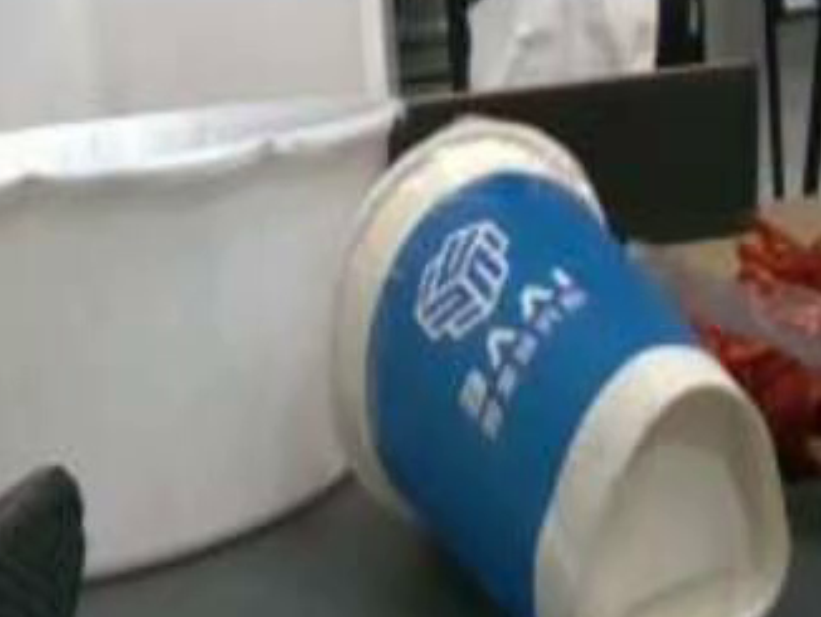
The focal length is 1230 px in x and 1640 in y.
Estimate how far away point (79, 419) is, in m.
0.33
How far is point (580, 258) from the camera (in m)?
0.28
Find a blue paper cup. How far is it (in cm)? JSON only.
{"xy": [532, 404], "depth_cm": 26.0}
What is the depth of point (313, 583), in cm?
32.7
